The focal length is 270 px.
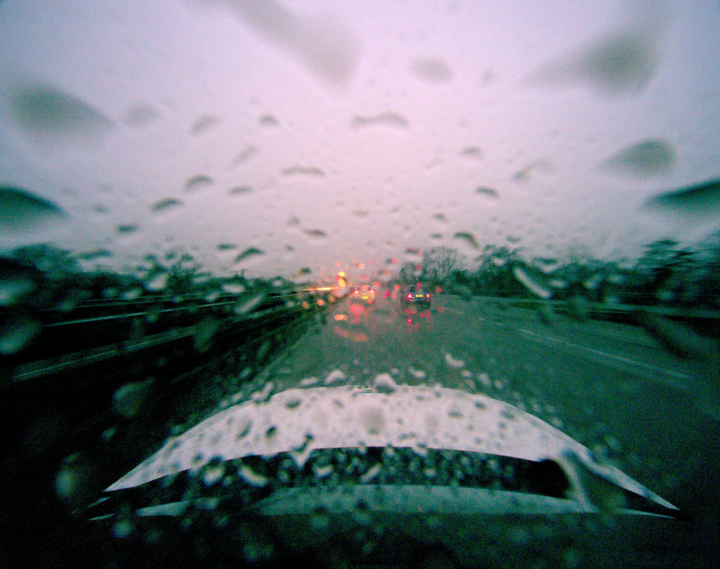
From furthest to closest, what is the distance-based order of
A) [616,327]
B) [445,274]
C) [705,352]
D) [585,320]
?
1. [445,274]
2. [585,320]
3. [616,327]
4. [705,352]

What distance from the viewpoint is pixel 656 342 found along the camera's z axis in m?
6.66

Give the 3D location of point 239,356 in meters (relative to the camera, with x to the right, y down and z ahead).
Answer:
(-2.70, 1.56, 5.77)

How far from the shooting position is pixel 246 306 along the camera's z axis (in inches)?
281

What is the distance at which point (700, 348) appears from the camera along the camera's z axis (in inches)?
239

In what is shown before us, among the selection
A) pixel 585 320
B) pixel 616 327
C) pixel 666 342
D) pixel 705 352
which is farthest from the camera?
pixel 585 320

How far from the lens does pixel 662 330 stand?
8268 mm

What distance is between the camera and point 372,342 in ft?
22.9

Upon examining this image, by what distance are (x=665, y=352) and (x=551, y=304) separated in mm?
13364

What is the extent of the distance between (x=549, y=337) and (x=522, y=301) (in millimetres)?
14194

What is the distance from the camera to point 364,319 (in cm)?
2096

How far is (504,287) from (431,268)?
24371 millimetres

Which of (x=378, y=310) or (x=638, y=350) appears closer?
(x=638, y=350)

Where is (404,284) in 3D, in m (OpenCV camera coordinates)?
(2.49, 0.07, 16.89)

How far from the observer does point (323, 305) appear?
19.1m

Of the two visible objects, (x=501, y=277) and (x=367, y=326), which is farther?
(x=501, y=277)

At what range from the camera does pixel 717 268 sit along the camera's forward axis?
17360mm

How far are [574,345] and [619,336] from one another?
2.38 m

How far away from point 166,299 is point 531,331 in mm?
9686

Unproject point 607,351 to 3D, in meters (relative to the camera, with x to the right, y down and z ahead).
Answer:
(5.22, 1.47, 5.81)

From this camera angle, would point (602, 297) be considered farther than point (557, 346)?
Yes

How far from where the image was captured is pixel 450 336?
306 inches

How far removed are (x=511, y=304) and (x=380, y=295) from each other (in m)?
9.08
